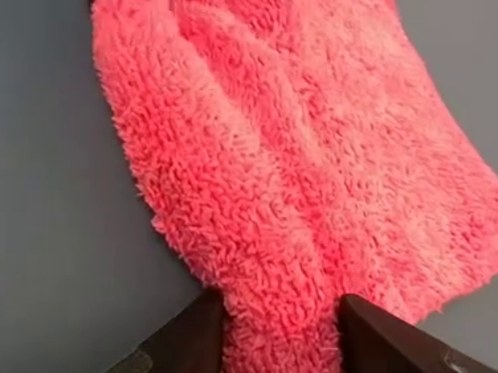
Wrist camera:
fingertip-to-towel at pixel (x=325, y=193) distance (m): 0.03
